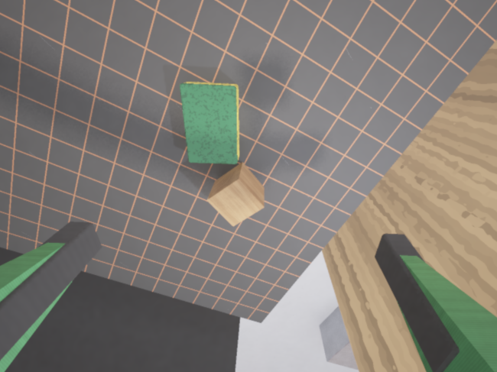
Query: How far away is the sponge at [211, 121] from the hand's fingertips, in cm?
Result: 20.6
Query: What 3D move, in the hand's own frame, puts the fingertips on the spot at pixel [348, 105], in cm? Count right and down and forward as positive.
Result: +10.9, -0.8, +23.0
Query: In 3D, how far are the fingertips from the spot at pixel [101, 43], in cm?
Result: 29.5
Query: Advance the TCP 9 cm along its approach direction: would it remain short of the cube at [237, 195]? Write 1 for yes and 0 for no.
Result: 1
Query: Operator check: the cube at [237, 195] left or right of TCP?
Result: left
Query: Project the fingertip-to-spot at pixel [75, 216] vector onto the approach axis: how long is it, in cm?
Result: 21.0
